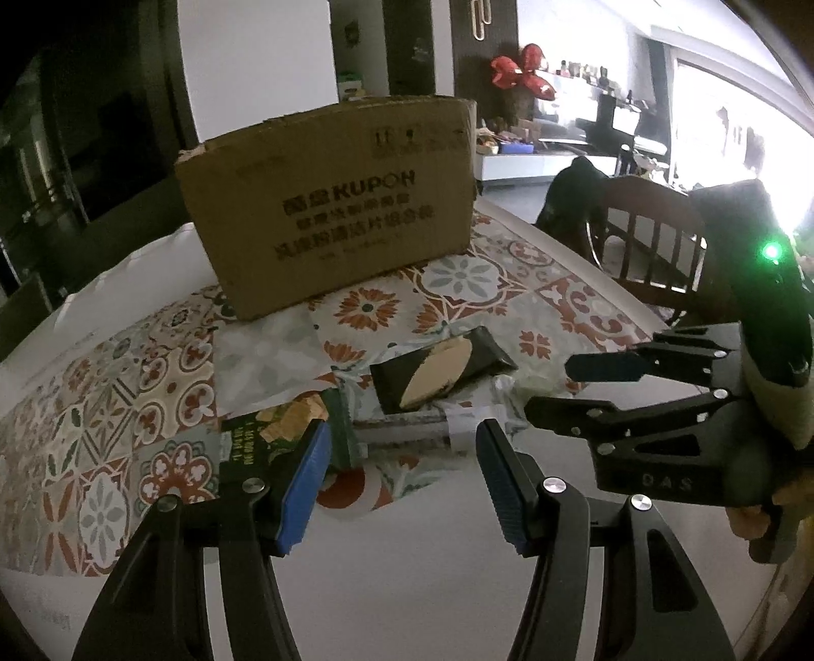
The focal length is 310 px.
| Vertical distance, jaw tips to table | 4 centimeters |
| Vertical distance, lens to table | 16 centimeters |
